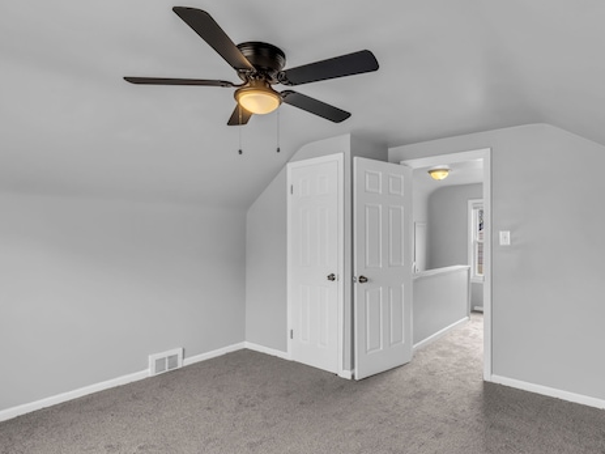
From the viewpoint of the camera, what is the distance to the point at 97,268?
11.1 feet

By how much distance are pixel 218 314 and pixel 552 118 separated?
370 cm

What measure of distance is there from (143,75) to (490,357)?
136 inches

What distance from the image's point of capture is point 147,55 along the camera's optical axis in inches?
85.6

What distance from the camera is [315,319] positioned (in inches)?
145

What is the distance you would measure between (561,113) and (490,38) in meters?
1.07

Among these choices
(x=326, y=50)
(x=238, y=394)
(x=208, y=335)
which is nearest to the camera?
(x=326, y=50)

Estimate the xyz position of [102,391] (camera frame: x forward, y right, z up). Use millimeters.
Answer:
(3300, -1710, -1428)

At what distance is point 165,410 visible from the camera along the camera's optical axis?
114 inches

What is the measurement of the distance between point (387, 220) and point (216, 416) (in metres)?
2.23

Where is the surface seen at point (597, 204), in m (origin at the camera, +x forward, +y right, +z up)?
(2.68, 2.28, 0.17)

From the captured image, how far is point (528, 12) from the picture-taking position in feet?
4.50

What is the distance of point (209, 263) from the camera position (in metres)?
4.17

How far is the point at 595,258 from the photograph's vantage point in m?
2.68

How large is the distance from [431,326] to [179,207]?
3.25 metres

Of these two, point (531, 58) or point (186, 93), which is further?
point (186, 93)

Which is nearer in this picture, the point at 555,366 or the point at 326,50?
the point at 326,50

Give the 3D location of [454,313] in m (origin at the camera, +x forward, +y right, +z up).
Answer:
(5.02, 2.15, -1.22)

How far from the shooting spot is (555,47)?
153 centimetres

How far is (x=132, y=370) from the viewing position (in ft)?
11.6

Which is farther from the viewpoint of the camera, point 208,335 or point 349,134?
point 208,335

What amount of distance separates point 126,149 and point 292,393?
238 cm

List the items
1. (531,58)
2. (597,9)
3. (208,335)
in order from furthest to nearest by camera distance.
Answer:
(208,335) > (531,58) > (597,9)
